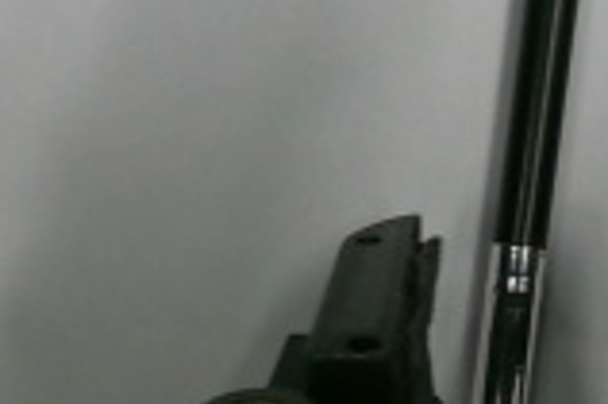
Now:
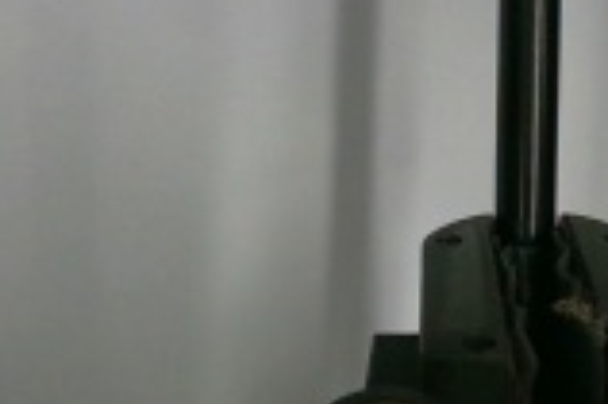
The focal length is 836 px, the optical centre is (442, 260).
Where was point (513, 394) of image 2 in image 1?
on the gripper
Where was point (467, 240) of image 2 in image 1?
on the gripper
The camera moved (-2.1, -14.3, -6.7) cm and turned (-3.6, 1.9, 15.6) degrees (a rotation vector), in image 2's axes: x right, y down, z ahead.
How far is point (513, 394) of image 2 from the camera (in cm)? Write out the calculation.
In image 1: it moves with the camera, so can't triangulate
Depth by eye ≈ 8.0 cm
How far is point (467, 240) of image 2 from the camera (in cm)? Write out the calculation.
In image 1: it moves with the camera, so can't triangulate
Depth by eye ≈ 9.8 cm
